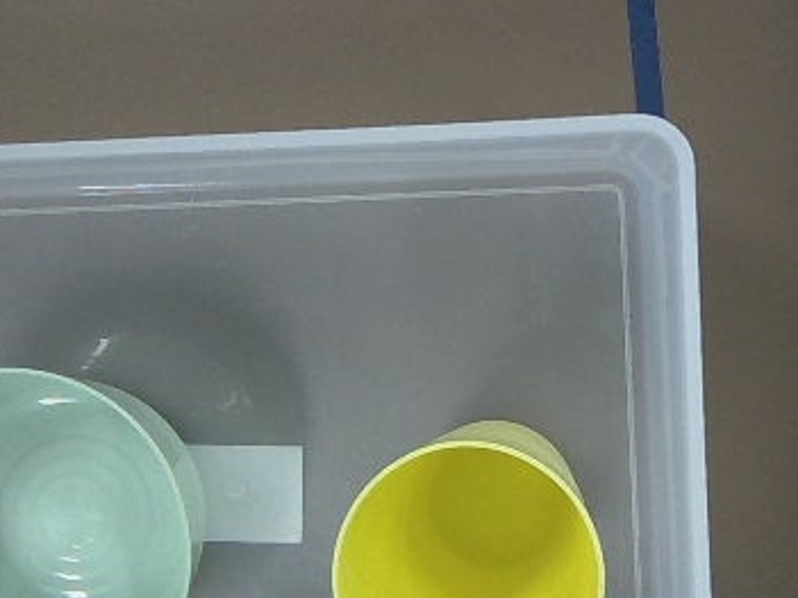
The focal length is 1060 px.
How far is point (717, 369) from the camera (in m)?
0.38
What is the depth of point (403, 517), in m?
0.35
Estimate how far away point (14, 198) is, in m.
0.39
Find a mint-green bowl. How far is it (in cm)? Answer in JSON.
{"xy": [14, 549], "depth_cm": 37.6}
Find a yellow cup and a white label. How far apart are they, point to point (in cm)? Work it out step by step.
Yellow cup: at (467, 576), depth ≈ 36.2 cm
White label: at (246, 492), depth ≈ 38.2 cm
Offset across the image ≈ 8.4 cm
Depth offset = 38.2 - 36.2 = 2.0 cm
Total distance = √(offset across the image² + depth offset²) = √(8.4² + 2.0²) = 8.6 cm
